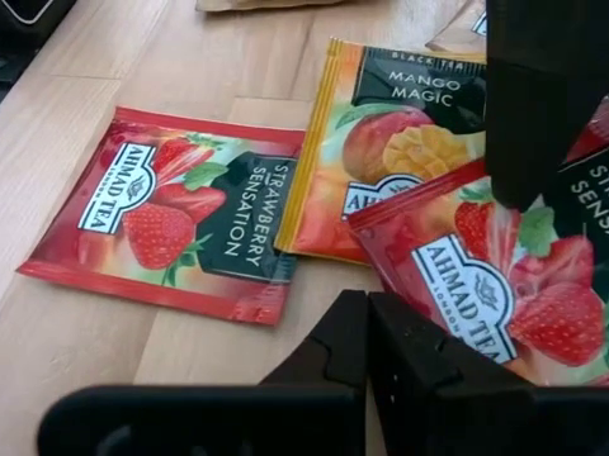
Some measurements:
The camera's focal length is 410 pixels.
Camera distance of point (x=348, y=204)? -> 113 mm.
What's the distance from my viewpoint to point (x=255, y=120)? -> 137 mm.
Between point (x=452, y=158) and point (x=458, y=329), which is further from where the shot was taken? -> Point (x=452, y=158).
Can you estimate how far point (x=348, y=204) is from point (x=447, y=370)? -> 59 mm.
Camera-wise, point (x=303, y=228) or point (x=447, y=370), which is closer? -> Point (x=447, y=370).
How far would I have to move to get from point (x=254, y=70) to point (x=452, y=158) in a straight line? -> 80 mm.
